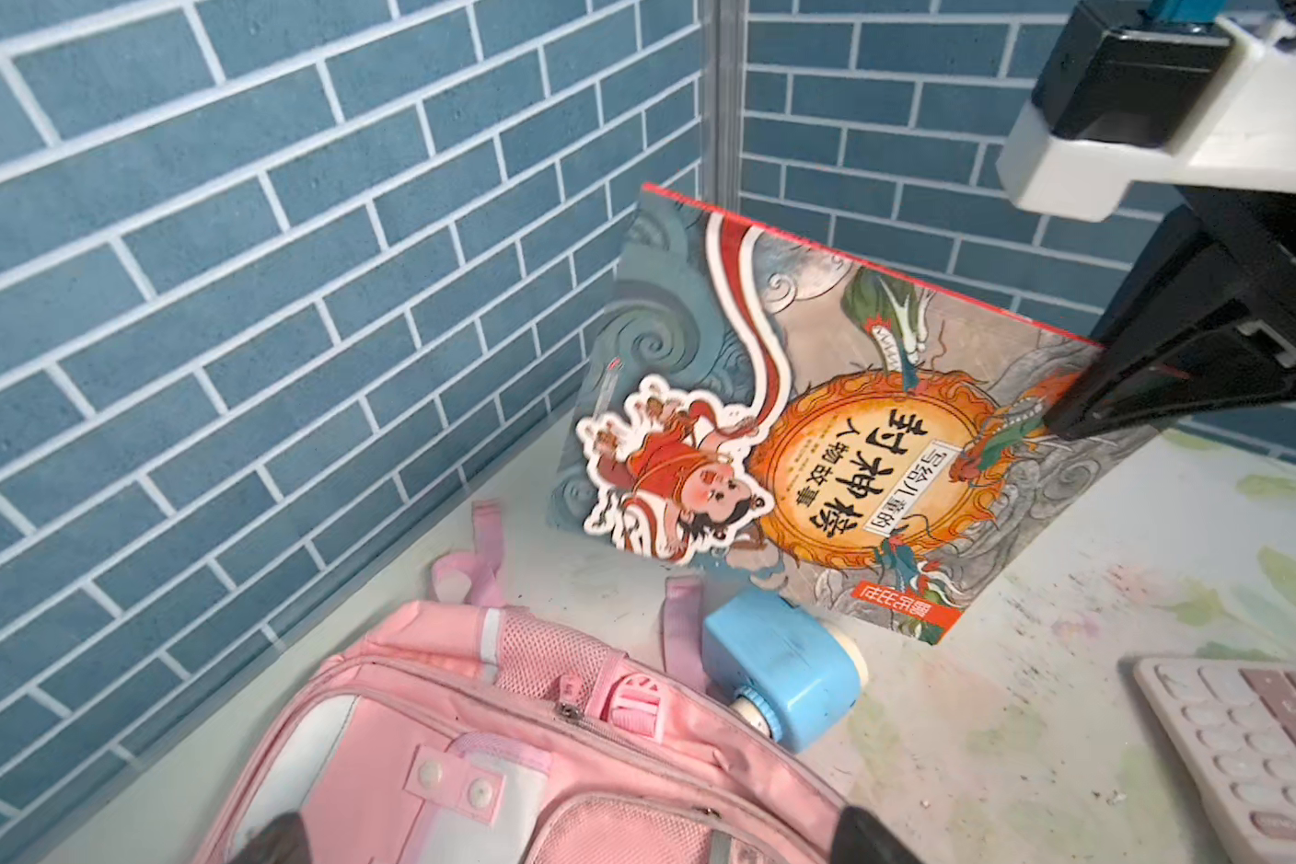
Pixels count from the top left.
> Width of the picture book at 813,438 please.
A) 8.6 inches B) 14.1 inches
A
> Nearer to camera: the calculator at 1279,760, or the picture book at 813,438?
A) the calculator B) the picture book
B
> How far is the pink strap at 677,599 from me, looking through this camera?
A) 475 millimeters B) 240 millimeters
A
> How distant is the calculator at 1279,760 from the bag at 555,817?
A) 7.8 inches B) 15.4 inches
B
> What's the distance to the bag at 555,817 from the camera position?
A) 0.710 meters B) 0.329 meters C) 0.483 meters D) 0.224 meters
B
